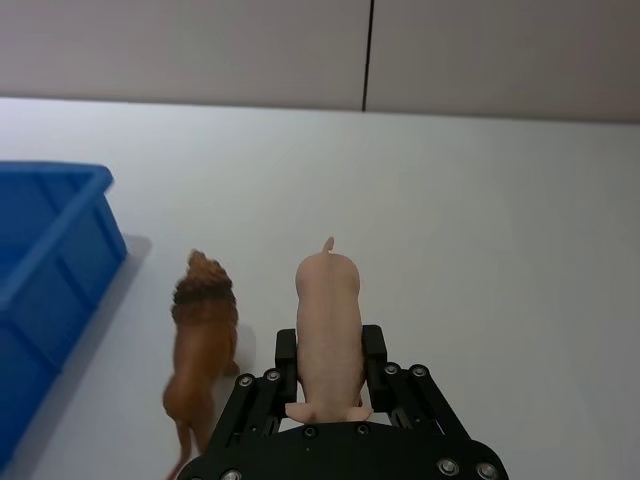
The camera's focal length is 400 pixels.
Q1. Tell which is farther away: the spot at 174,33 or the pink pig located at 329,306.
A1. spot at 174,33

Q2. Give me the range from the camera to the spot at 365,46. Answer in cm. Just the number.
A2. 44.4

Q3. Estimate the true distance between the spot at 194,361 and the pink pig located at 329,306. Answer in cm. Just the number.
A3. 7.3

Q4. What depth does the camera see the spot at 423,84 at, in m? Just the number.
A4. 0.470

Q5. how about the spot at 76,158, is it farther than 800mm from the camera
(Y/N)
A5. N

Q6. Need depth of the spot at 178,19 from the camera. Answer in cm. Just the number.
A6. 43.8

